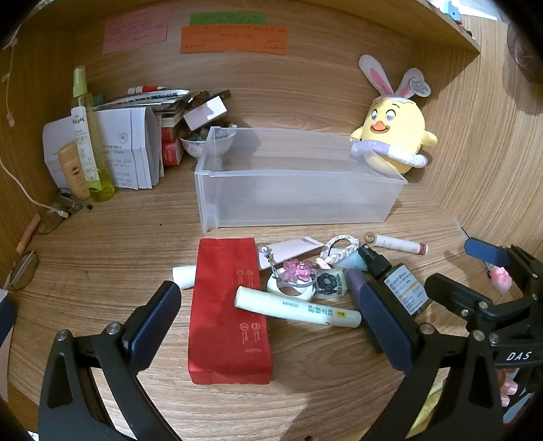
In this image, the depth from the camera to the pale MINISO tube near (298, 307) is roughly 0.145 m.
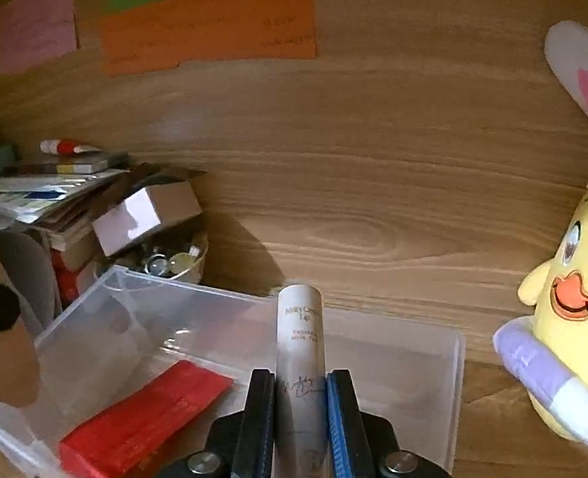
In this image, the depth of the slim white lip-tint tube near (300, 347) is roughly 0.121 m.
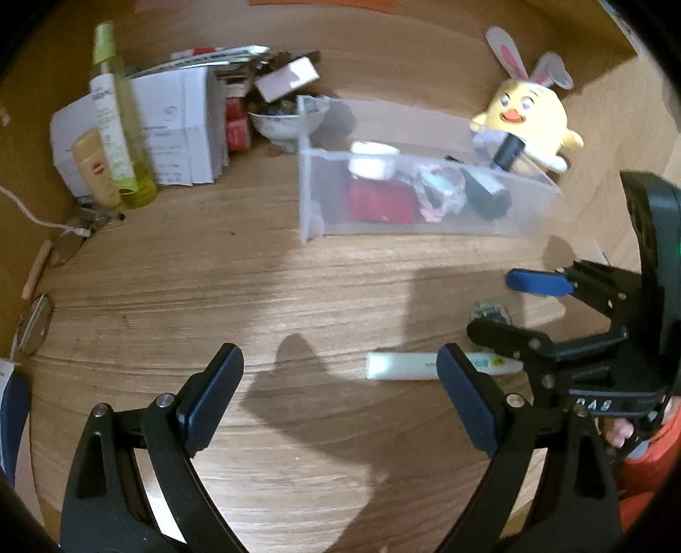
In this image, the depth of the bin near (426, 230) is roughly 0.221 m.
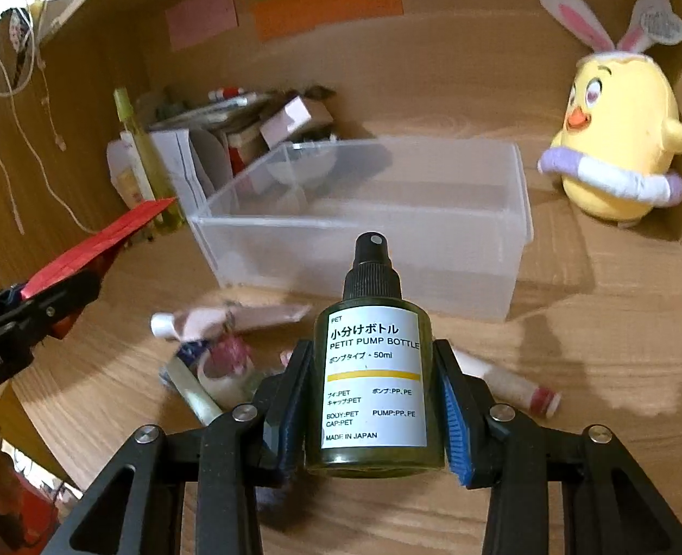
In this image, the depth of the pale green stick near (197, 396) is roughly 0.194 m.
